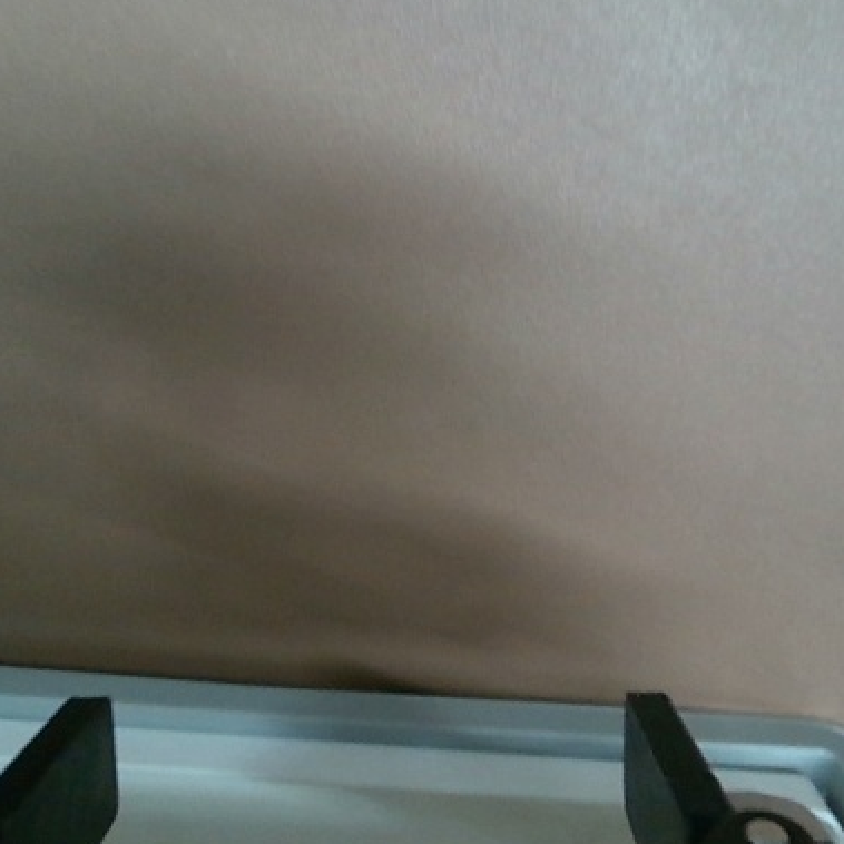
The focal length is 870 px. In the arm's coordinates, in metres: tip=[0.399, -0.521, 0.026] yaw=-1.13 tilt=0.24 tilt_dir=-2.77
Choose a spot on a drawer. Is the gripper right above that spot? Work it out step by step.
Drawer: at (379, 802)
Going straight down, the gripper lands at: (385, 623)
Error right in the picture ≈ -0.001 m
Error up in the picture ≈ -0.027 m
Picture right, in the arm's axes = (cos(yaw), sin(yaw)) = (cos(-1.13), sin(-1.13)) = (0.427, -0.904)
Picture up, in the arm's axes = (-sin(yaw), cos(yaw)) = (0.904, 0.427)
Move = error right × picture right + error up × picture up = -0.001 × (0.427, -0.904) + (-0.027) × (0.904, 0.427) = (-0.025, -0.011) m
Goal = tip + move = (0.399, -0.521) + (-0.025, -0.011) = (0.374, -0.532) m
Distance to move = √((-0.025)² + (-0.011)²) = 0.027 m
Lined up (within 0.02 m)? 0.027 ≥ 0.02, so no
